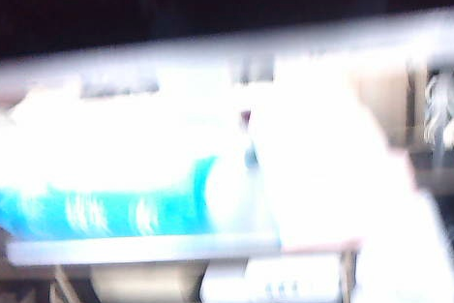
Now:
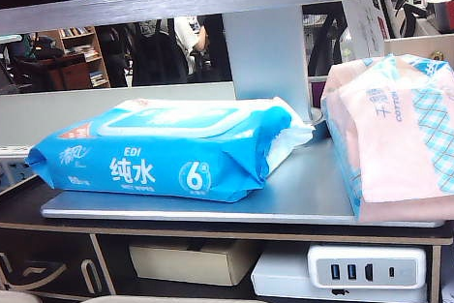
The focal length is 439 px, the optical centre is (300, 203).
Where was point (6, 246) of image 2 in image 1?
out of view
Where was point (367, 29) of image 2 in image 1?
hidden
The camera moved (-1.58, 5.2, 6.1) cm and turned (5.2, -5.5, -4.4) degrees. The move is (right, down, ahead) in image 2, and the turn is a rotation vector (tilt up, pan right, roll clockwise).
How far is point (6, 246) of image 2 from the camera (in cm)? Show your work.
In image 1: out of view, so can't triangulate
Depth by eye ~ 35.2 cm
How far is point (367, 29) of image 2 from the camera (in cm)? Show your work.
In image 1: hidden, so can't triangulate
Depth by eye ~ 53.1 cm
